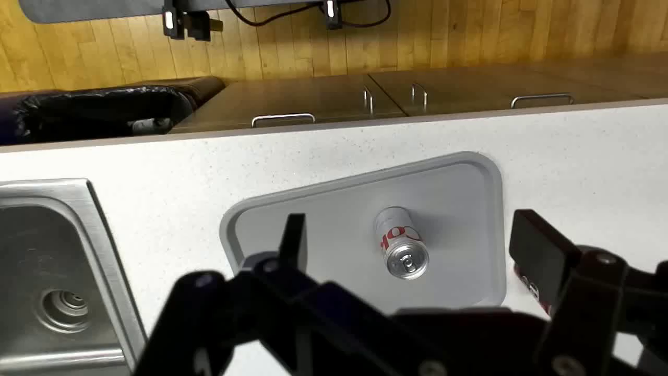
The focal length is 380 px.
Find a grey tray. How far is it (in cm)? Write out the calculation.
Position in the image: (459, 198)
Edge pixels: (222, 246), (503, 227)
Apparent size = √((503 - 222)² + (246 - 227)²) = 282 px
Actual size ≈ 42.0 cm
Depth = focal length × actual size / apparent size = 380 × 42.0 / 282 = 56.6 cm
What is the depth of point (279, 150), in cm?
52.5
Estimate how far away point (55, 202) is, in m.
0.539
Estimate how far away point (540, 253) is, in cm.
13.7
